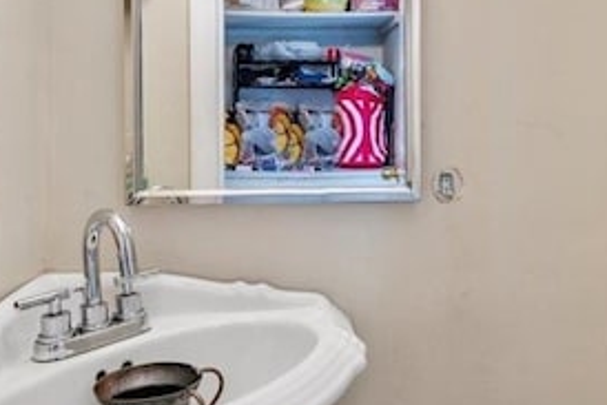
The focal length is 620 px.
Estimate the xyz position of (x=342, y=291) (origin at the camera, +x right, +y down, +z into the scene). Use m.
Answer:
(0.07, 0.15, 1.07)

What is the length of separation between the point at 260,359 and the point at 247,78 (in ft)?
1.47

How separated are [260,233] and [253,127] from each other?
180 mm

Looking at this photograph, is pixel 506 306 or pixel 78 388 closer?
pixel 78 388

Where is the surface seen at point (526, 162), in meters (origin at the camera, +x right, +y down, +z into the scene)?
(0.39, -0.07, 1.04)

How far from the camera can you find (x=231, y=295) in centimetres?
100

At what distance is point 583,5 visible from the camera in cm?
100

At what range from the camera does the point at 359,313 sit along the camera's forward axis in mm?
1075

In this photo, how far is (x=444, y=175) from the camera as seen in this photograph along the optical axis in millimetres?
1045

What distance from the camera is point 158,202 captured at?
1045 mm

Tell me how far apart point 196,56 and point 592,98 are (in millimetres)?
685

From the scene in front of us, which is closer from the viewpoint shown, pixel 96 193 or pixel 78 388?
pixel 78 388

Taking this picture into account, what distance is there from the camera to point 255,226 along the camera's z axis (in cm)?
106

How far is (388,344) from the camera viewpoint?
1.08 metres

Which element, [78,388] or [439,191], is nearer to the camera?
[78,388]

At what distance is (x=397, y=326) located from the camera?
108 centimetres

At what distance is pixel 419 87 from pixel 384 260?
0.30 metres

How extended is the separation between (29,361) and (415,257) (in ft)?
1.95

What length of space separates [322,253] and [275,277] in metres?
0.09

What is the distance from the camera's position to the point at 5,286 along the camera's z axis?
37.1 inches

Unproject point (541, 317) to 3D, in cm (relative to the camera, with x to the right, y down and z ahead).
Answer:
(42, 19, 107)
